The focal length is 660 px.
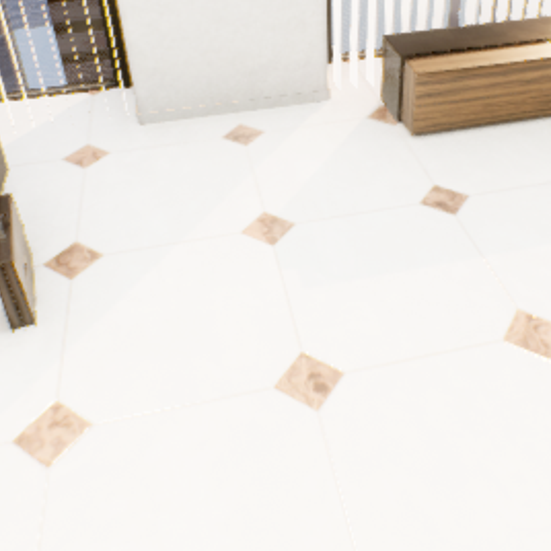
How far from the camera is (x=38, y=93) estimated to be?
363cm

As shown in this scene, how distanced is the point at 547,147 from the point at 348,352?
155 centimetres

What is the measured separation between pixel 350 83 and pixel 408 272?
5.07 feet

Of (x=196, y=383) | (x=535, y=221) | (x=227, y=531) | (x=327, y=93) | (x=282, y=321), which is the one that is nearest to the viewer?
(x=227, y=531)

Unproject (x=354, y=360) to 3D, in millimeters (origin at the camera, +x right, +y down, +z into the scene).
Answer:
(256, 246, 2159)

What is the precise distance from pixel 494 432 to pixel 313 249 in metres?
0.93

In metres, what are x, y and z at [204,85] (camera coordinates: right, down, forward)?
(-0.36, -0.98, 3.25)

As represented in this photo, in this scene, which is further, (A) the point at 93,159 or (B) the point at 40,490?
(A) the point at 93,159

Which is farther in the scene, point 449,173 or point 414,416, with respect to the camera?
point 449,173

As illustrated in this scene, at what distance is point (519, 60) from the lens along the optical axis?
2890mm

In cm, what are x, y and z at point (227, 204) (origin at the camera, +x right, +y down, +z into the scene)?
(-20, -32, 279)

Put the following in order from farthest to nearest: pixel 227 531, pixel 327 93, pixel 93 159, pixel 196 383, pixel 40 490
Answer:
1. pixel 327 93
2. pixel 93 159
3. pixel 196 383
4. pixel 40 490
5. pixel 227 531

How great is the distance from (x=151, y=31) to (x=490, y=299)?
1.96 m

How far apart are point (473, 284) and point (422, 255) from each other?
22cm

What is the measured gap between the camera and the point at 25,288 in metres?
2.26

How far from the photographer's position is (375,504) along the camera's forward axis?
1.83 m

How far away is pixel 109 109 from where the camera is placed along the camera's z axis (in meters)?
3.46

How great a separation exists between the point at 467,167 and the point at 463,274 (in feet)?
2.31

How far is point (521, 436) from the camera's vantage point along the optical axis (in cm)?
193

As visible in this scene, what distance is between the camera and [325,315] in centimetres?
230

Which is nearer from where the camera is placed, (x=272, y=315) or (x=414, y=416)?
(x=414, y=416)

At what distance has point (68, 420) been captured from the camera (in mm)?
2080

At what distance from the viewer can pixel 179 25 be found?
3.01 meters
